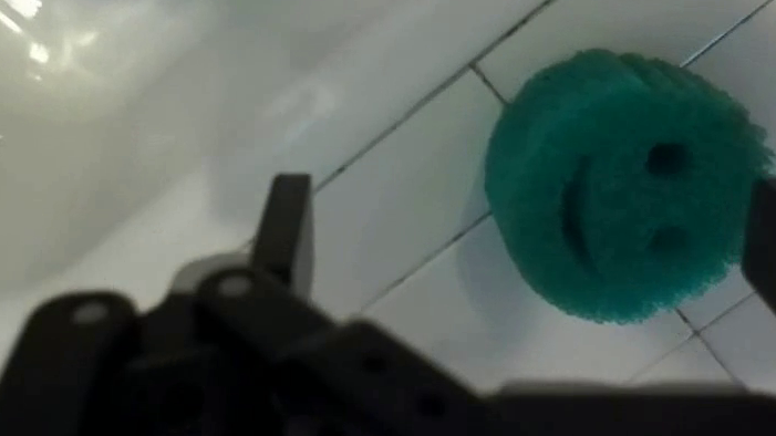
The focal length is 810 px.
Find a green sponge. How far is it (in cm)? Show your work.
Location: (627, 152)
Opposite edges: (575, 316), (661, 61)
Span in pixels = √((661 - 575)² + (316 - 61)²) = 269 px
Actual span ≈ 9.7 cm
Distance = focal length · actual span / span in pixels = 810 · 9.7 / 269 = 29.2 cm
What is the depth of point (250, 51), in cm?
44.8
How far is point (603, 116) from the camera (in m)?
0.269
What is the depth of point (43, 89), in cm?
47.7
